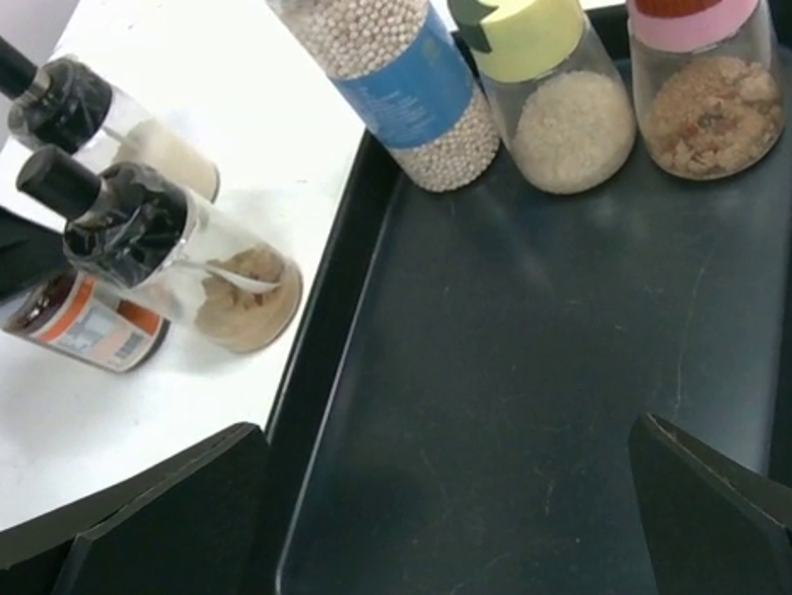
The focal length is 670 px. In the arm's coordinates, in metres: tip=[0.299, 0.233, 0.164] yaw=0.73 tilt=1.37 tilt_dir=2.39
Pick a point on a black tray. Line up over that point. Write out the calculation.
Black tray: pixel (449, 575)
Going straight down, the gripper lands at: (611, 544)
Error right in the image ≈ -0.071 m
Error up in the image ≈ -0.006 m
Image right, in the arm's axes = (cos(yaw), sin(yaw)) = (cos(0.73), sin(0.73)) = (0.745, 0.667)
Image up, in the arm's axes = (-sin(yaw), cos(yaw)) = (-0.667, 0.745)
Move = error right × image right + error up × image up = -0.071 × (0.745, 0.667) + (-0.006) × (-0.667, 0.745) = (-0.049, -0.052) m
Goal = tip + move = (0.299, 0.233) + (-0.049, -0.052) = (0.250, 0.181) m
Distance to move = √((-0.049)² + (-0.052)²) = 0.071 m
Lined up before the move (within 0.02 m)? 0.071 ≥ 0.02, so no
